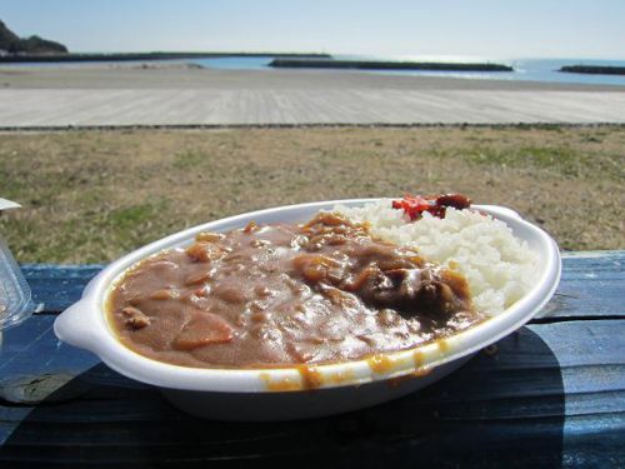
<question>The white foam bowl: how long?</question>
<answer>20.4 cm</answer>
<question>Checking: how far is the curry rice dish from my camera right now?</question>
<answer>44.4 cm</answer>
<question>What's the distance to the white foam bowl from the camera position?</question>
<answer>36.9 cm</answer>
